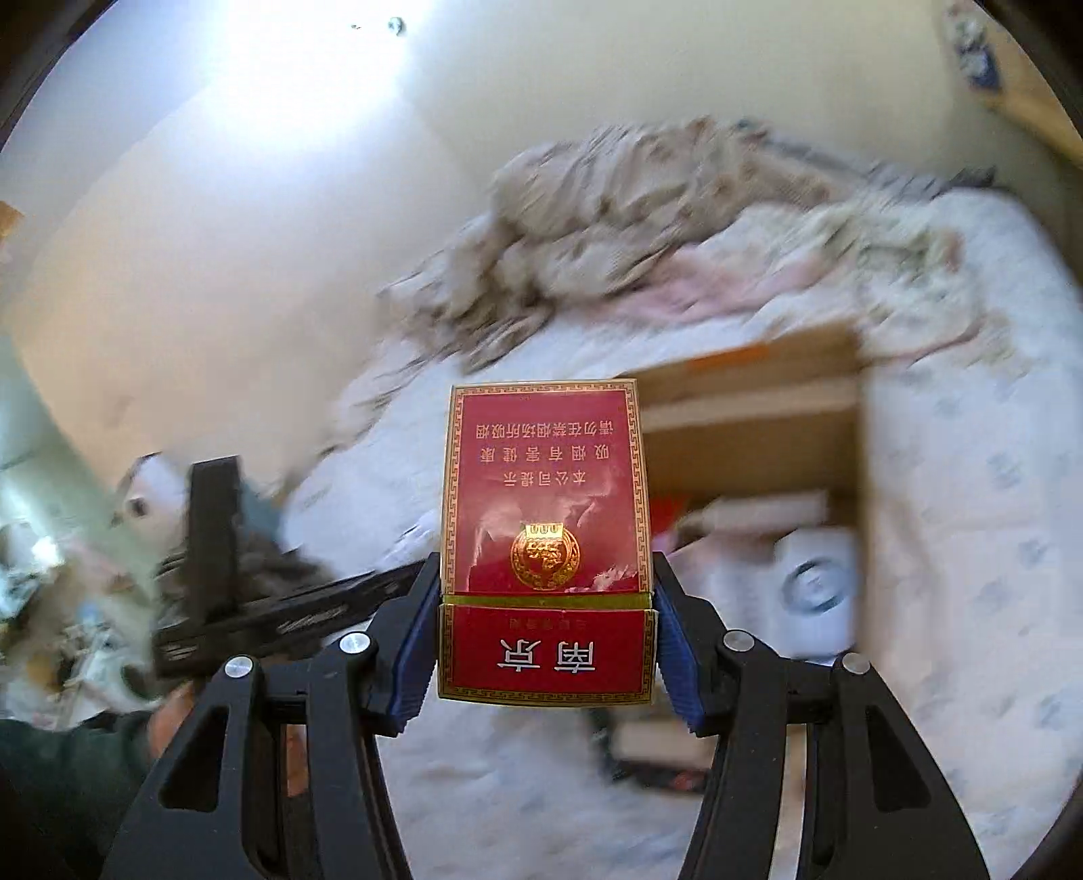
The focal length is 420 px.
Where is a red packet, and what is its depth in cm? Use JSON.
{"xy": [547, 526], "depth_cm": 10.0}
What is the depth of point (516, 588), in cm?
9.6
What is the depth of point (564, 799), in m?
0.229
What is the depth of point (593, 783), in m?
0.233
